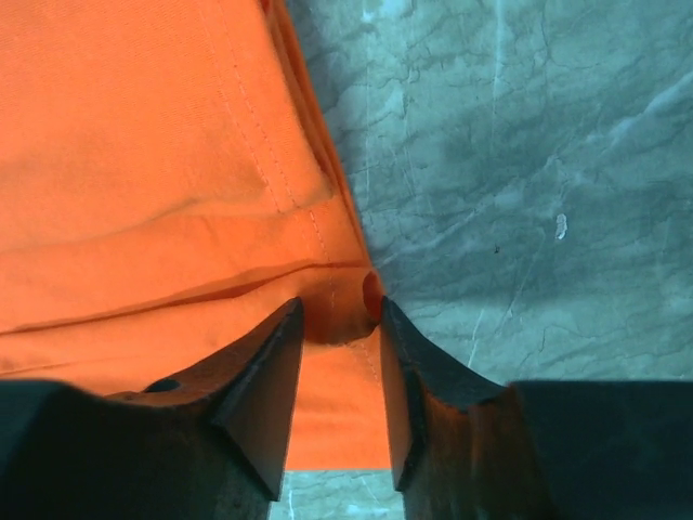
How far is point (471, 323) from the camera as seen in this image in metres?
0.159

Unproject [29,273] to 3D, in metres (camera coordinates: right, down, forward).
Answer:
(-0.136, 0.007, 0.175)

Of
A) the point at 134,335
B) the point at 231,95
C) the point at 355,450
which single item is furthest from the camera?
the point at 355,450

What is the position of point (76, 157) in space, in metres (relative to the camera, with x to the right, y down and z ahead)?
(-0.089, -0.032, 0.135)

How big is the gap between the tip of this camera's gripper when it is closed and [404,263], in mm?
28

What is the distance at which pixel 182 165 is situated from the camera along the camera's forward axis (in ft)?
0.408

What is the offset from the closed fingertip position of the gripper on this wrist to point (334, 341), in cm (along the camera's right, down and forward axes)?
(-0.2, 1.2, 0.4)

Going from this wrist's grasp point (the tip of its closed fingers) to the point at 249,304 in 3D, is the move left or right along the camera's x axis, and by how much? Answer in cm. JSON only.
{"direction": "left", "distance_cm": 3.2}

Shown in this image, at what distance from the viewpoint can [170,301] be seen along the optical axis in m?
0.166

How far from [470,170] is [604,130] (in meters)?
0.039

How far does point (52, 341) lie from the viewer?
0.182 m

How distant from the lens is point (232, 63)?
0.356ft

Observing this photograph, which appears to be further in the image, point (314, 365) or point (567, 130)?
point (314, 365)

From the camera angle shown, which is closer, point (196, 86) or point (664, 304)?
point (196, 86)

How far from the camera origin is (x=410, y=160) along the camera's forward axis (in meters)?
0.133

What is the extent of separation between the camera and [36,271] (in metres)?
0.174

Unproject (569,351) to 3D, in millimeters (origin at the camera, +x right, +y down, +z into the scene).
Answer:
(80, 35, 159)

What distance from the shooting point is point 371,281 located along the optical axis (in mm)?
144

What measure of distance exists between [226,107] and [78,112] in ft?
0.178

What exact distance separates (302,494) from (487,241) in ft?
0.568

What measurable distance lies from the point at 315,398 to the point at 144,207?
10.4 cm

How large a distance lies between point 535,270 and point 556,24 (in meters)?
0.074

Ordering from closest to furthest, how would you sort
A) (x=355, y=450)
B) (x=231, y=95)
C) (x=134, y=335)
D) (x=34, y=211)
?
(x=231, y=95), (x=34, y=211), (x=134, y=335), (x=355, y=450)

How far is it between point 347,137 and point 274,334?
64mm

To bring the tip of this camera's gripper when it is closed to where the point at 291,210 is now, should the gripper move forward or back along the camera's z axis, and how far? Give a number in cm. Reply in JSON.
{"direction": "back", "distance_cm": 2.3}

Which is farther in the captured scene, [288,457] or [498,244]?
[288,457]

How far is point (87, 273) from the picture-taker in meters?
0.170
